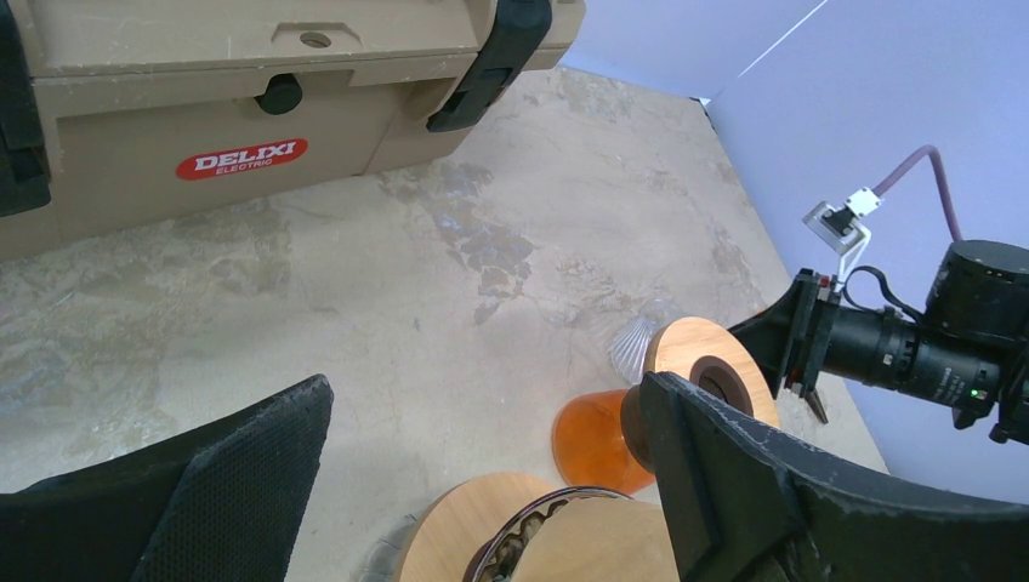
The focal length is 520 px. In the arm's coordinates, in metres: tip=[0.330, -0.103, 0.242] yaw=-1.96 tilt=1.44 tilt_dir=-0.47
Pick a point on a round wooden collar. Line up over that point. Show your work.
Round wooden collar: at (694, 351)
Spot straight below the gripper: (313, 511)
Error right in the picture ≈ 0.197 m
Error up in the picture ≈ 0.098 m
Picture right, in the arm's axes = (cos(yaw), sin(yaw)) = (cos(-1.96), sin(-1.96)) = (-0.379, -0.925)
Picture up, in the arm's axes = (-sin(yaw), cos(yaw)) = (0.925, -0.379)
Move = error right * picture right + error up * picture up = 0.197 * (-0.379, -0.925) + 0.098 * (0.925, -0.379) = (0.016, -0.219) m
New position = tip + move = (0.330, -0.103) + (0.016, -0.219) = (0.346, -0.322) m
Length of the move = sqrt(0.016^2 + (-0.219)^2) = 0.220 m
Lined up already (within 0.02 m)? 0.220 >= 0.02, so no
